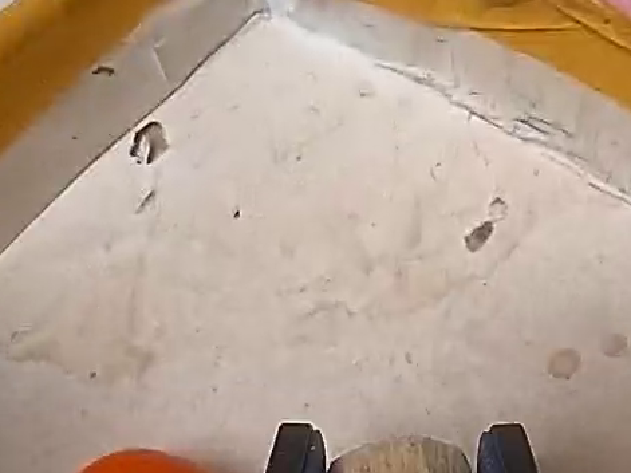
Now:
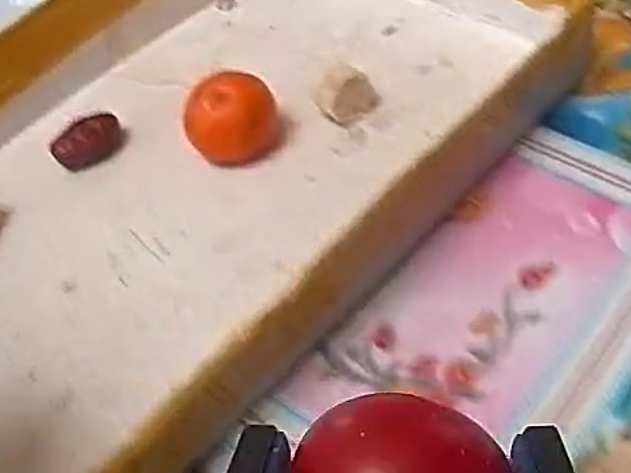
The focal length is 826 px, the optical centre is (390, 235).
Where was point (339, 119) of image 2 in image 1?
out of view
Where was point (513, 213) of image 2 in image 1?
out of view
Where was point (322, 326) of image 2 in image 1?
out of view
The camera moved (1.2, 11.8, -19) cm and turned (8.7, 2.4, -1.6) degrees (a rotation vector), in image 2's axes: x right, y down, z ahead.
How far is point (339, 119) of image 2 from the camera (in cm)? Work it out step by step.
In image 1: out of view, so can't triangulate
Depth ≈ 31.6 cm
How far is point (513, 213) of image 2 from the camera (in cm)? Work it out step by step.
In image 1: out of view, so can't triangulate
Depth ≈ 28.6 cm
